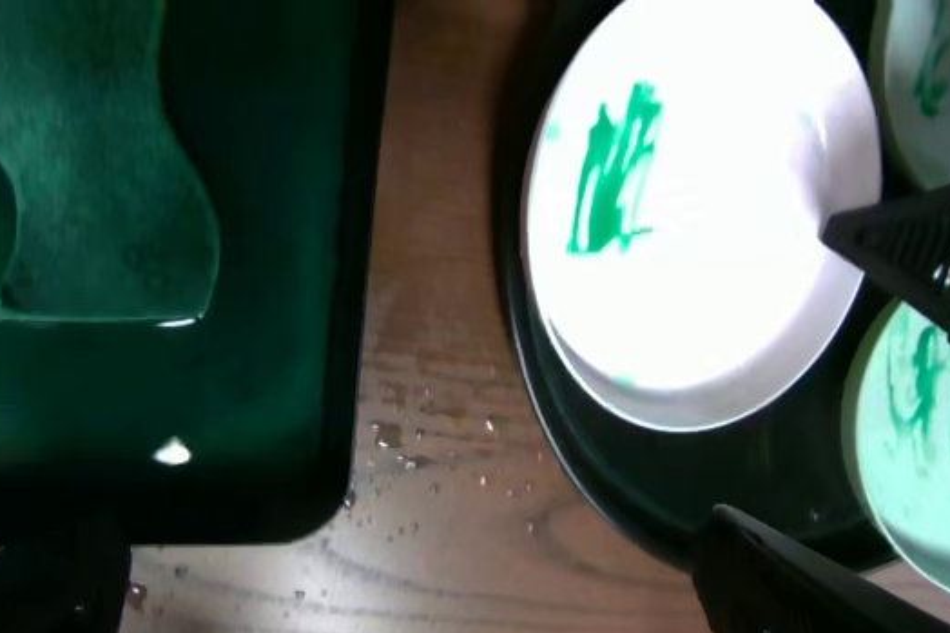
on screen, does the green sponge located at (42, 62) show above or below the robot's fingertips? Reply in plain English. The green sponge located at (42, 62) appears above the robot's fingertips in the image.
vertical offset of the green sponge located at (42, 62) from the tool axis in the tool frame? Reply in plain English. The TCP, moving up or down in the gripper's frame to center on the green sponge located at (42, 62), needs to go 6.7 cm up.
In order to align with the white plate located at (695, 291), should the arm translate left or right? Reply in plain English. Compared with the jaws, the white plate located at (695, 291) is off to the right.
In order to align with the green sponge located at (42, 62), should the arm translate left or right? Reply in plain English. Compared with the jaws, the green sponge located at (42, 62) is off to the left.
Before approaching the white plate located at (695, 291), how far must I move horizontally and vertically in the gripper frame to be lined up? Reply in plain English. The sideways and vertical offset from the gripper's axis to the white plate located at (695, 291) is 13.1 cm right and 3.1 cm down.
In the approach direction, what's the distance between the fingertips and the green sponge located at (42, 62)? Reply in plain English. The gripper's remaining advance to be level with the green sponge located at (42, 62) is 12.2 cm.
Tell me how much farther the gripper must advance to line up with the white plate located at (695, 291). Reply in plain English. Along the gripper's pointing direction, the white plate located at (695, 291) lies ahead of the fingertips by 17.9 cm.
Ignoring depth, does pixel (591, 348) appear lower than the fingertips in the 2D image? No.
